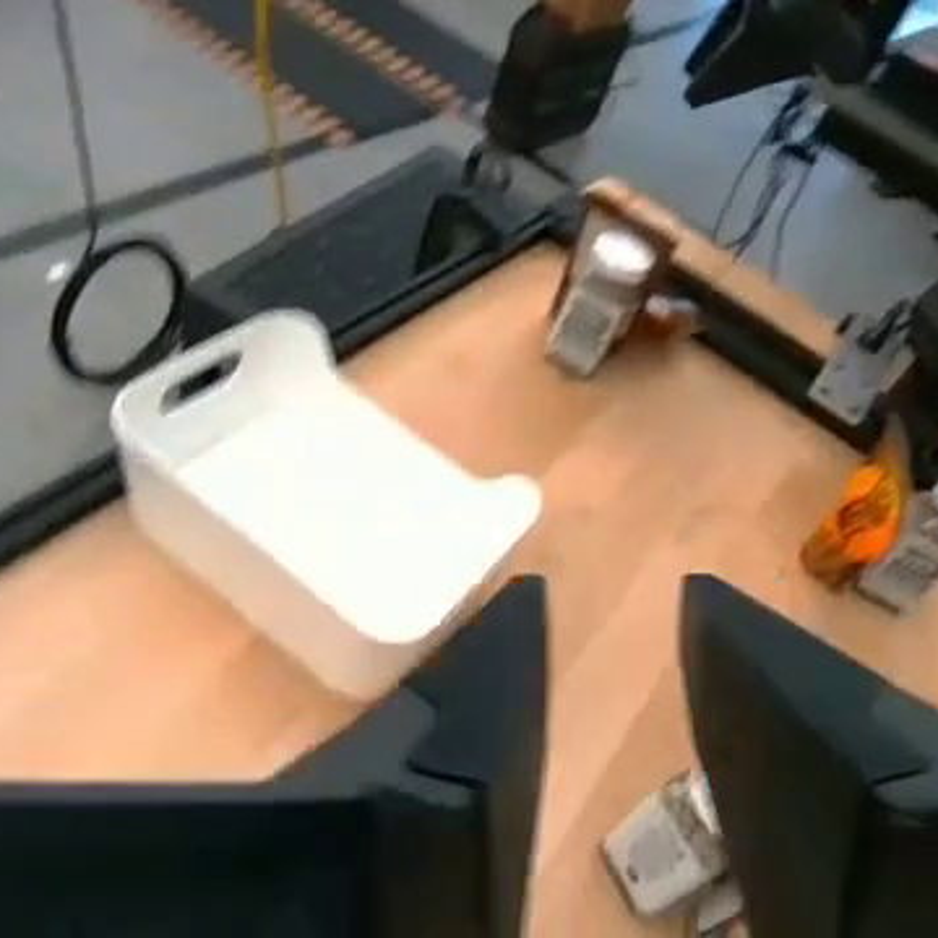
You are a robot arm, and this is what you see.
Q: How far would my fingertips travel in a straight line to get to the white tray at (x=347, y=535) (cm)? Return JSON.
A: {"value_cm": 40}
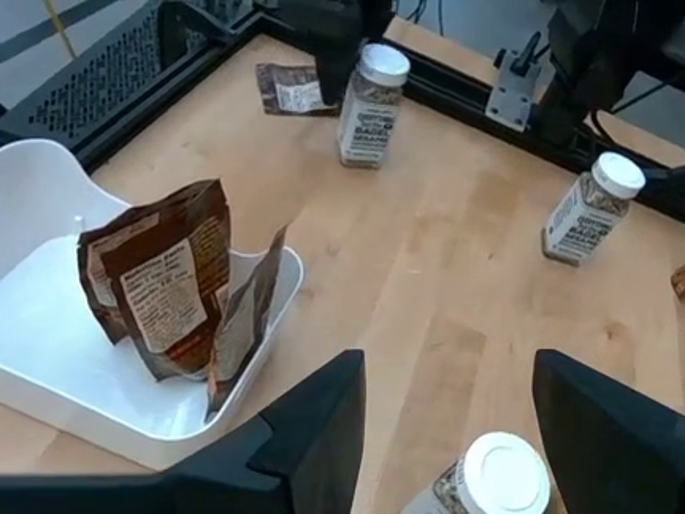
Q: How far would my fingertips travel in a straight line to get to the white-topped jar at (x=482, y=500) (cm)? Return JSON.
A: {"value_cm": 15}
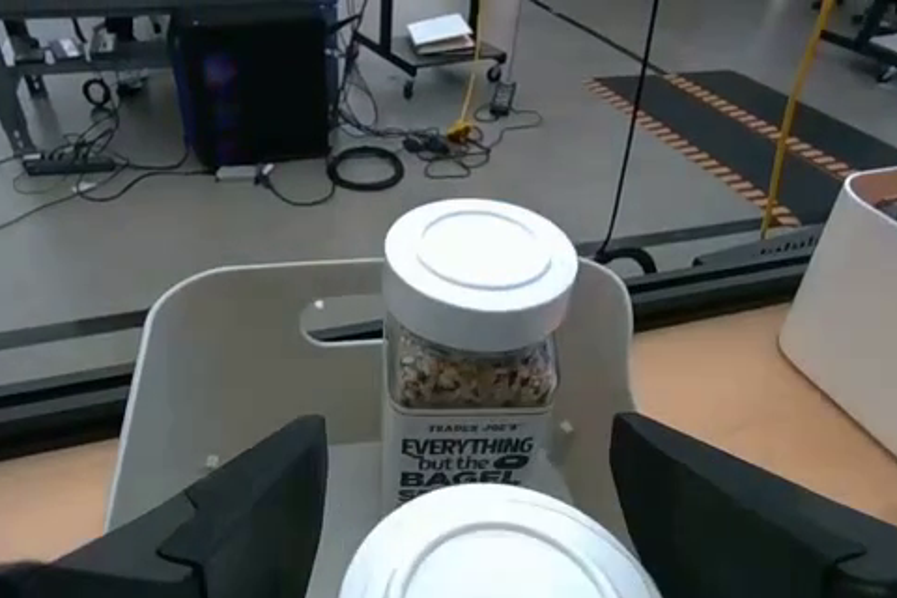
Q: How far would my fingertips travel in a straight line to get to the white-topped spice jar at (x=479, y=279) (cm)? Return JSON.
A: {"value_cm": 4}
